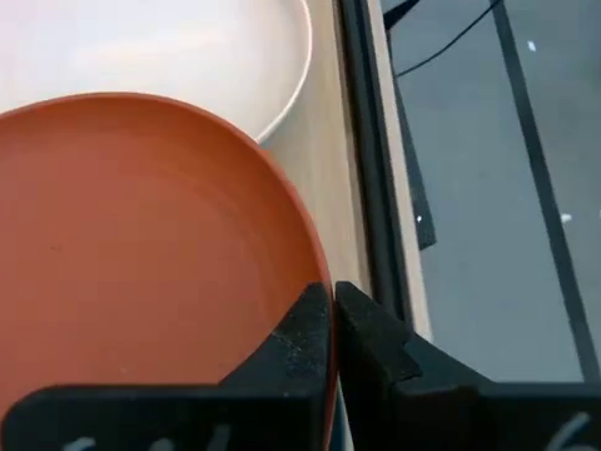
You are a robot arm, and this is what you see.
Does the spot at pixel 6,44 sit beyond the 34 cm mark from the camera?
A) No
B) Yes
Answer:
A)
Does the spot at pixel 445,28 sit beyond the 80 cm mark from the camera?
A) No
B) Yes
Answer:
B)
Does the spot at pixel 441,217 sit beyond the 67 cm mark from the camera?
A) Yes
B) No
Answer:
A)
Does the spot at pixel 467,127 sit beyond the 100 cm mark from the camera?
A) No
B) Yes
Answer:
B)
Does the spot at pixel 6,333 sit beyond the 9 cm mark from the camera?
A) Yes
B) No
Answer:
A)
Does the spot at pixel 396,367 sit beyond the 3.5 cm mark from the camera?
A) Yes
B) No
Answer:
A)
